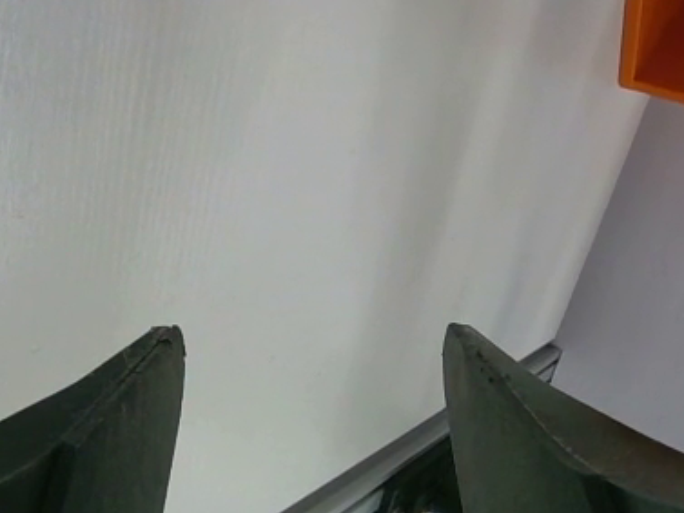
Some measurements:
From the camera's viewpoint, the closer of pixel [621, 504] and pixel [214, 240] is pixel [621, 504].
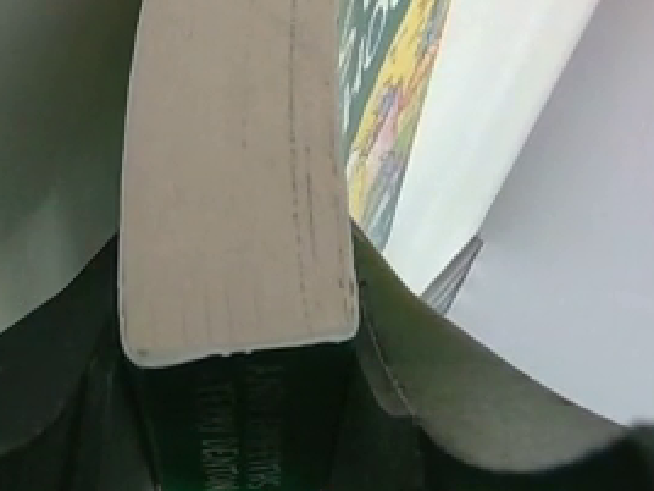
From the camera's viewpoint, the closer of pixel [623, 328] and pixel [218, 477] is pixel [218, 477].
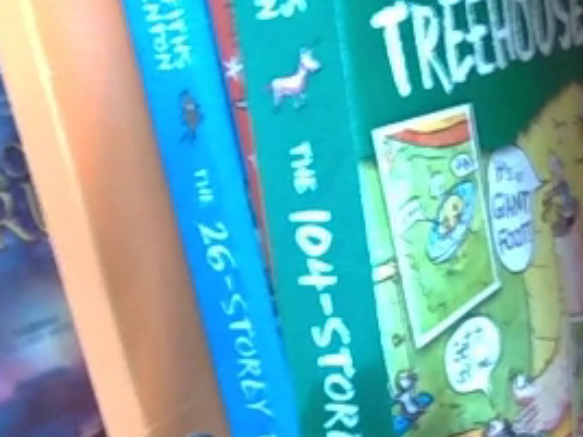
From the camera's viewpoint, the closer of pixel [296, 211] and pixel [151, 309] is pixel [296, 211].
